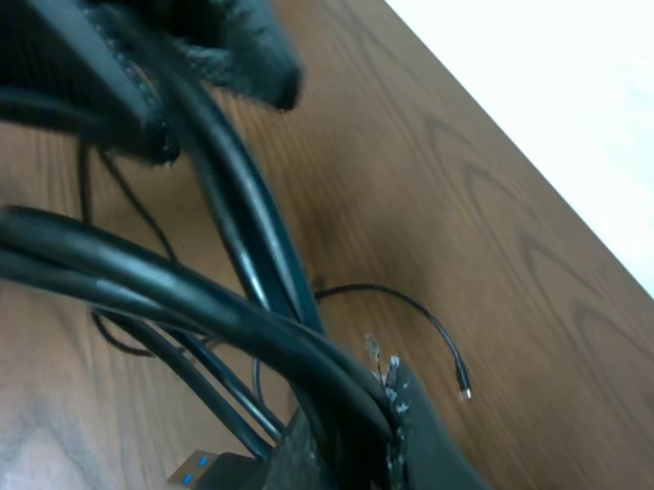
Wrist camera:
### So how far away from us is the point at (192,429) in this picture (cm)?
Relative to the camera, the point at (192,429) sits at a depth of 31.0 cm.

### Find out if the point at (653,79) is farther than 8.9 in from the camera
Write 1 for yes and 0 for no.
1

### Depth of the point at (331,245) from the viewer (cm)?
In this image, the depth of the point at (331,245) is roughly 42.1 cm.

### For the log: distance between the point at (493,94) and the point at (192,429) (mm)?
The distance from the point at (493,94) to the point at (192,429) is 535 mm.

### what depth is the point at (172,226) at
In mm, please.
Relative to the camera, the point at (172,226) sits at a depth of 397 mm.

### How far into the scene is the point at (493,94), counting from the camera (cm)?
In camera coordinates, the point at (493,94) has a depth of 58.3 cm.

